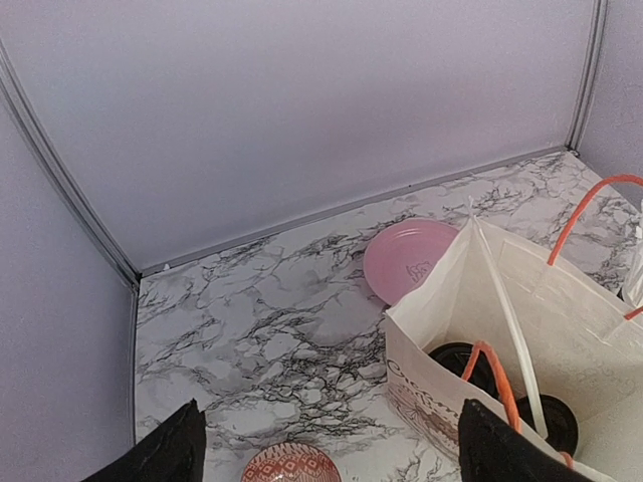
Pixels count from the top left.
depth reading for point (374, 417) = 40.5 cm
point (449, 73) distance from viewpoint = 56.8 cm
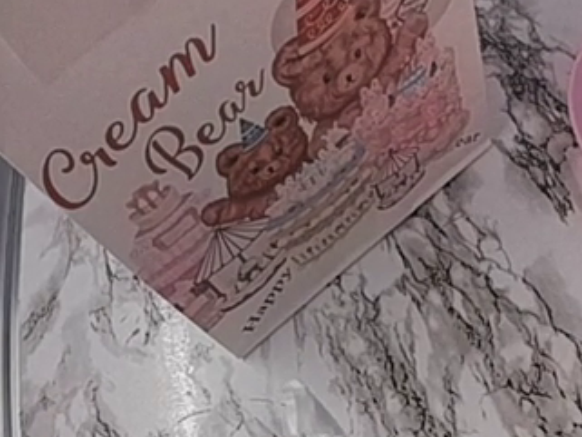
depth reading for point (466, 124) = 35.5 cm
point (329, 233) distance from viewpoint = 34.6 cm
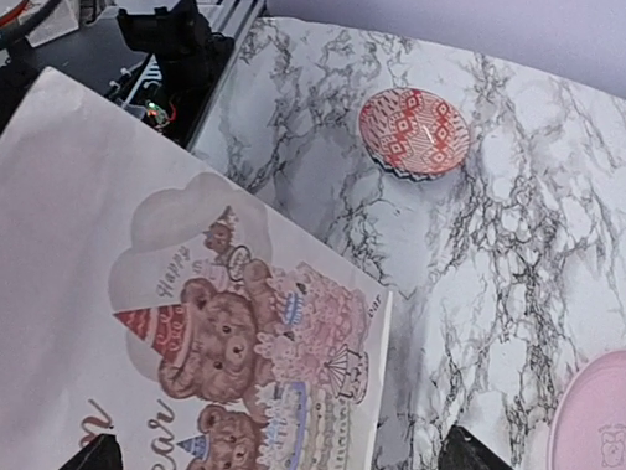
depth reading for point (412, 237) = 42.6 cm
point (589, 356) distance from viewpoint = 37.0 cm
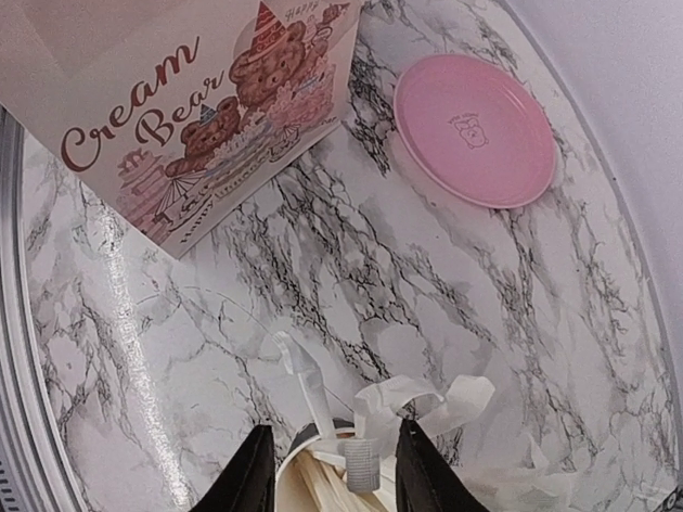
depth reading for point (616, 84) = 37.5 cm
point (110, 437) distance from viewpoint = 26.5 cm
